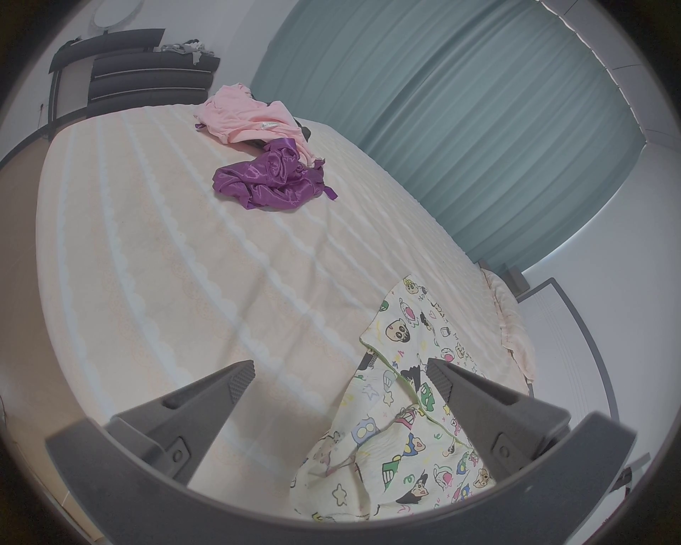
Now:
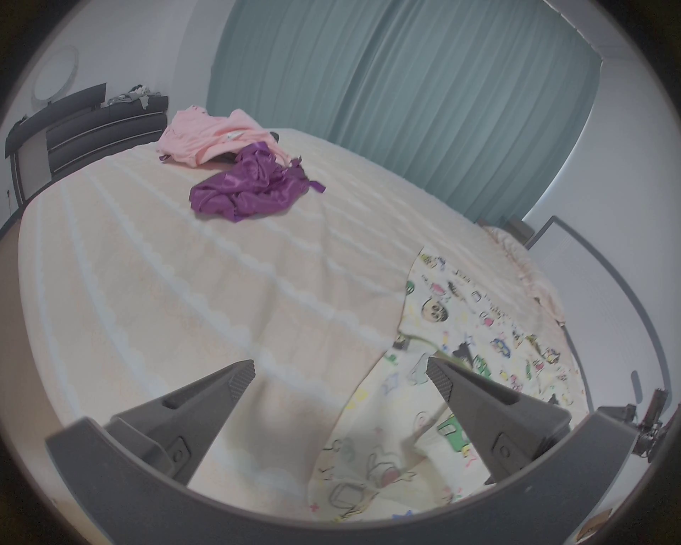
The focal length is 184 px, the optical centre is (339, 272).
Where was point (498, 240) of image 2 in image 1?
[491, 285]
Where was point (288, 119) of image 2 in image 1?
[326, 114]
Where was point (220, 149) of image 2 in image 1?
[252, 134]
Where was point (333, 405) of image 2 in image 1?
[286, 385]
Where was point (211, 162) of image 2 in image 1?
[241, 143]
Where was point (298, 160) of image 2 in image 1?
[321, 161]
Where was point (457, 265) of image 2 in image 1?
[438, 298]
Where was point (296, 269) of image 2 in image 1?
[287, 265]
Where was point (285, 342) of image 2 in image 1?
[261, 322]
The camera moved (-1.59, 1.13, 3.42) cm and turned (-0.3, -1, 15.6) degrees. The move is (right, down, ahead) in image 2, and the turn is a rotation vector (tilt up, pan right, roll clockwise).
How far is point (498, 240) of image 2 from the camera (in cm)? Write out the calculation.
Same point in image 1: (491, 285)
Lens distortion: too large to triangulate
Depth by eye: about 91.9 cm
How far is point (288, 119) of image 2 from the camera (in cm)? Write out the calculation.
Same point in image 1: (326, 114)
Lens distortion: too large to triangulate
Depth by eye: about 126.1 cm
